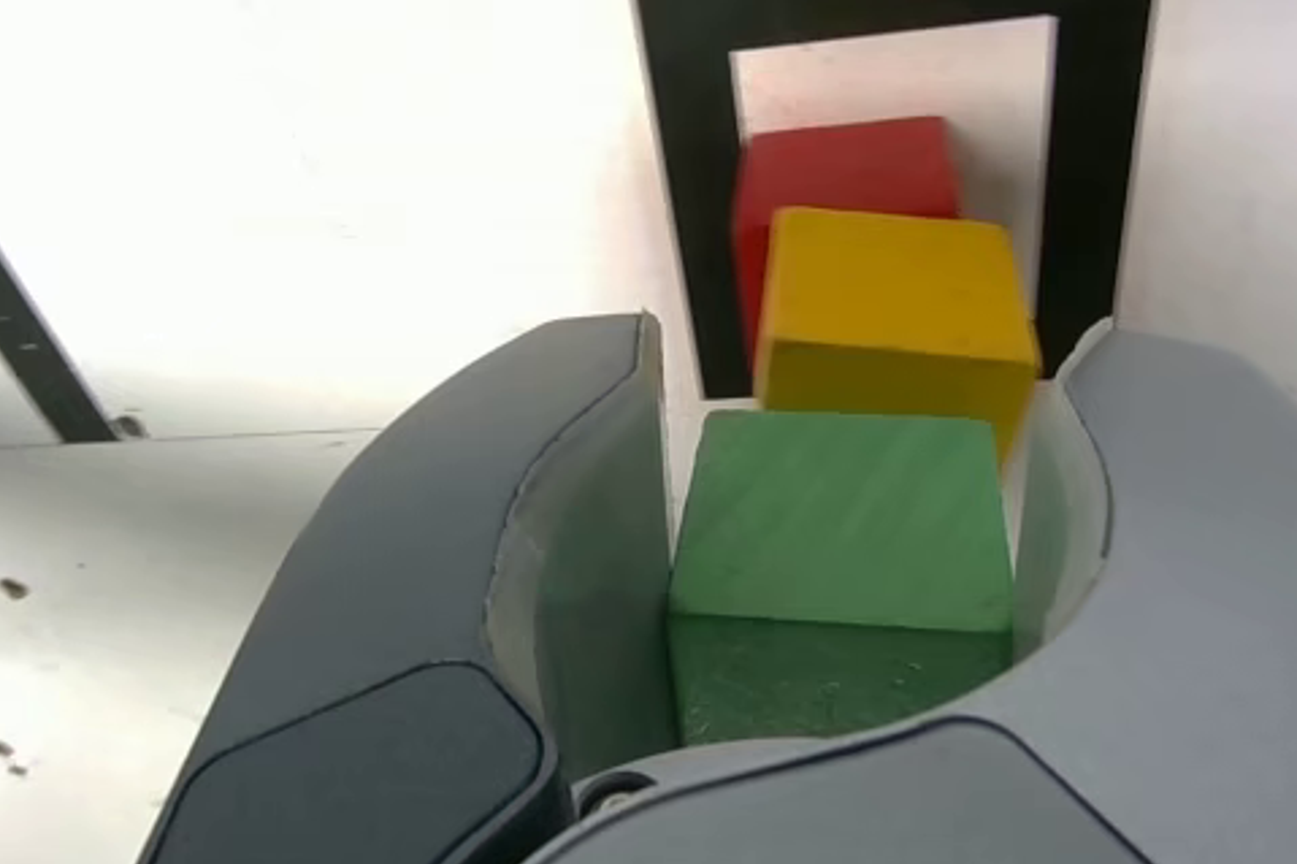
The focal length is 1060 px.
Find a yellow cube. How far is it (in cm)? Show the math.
Position in the image: (892, 312)
Opposite edges: (764, 313), (1036, 346)
Apparent size = sqrt((1036 - 764)^2 + (346 - 313)^2) = 274 px
Actual size ≈ 4.0 cm
Distance = focal length * actual size / apparent size = 1060 * 4.0 / 274 = 15.5 cm
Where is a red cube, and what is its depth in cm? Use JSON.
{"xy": [892, 163], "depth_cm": 20.0}
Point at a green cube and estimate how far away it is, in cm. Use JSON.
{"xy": [843, 543], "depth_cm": 12.4}
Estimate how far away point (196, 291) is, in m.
0.26
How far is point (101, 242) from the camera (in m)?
0.26
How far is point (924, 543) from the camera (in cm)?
12.3
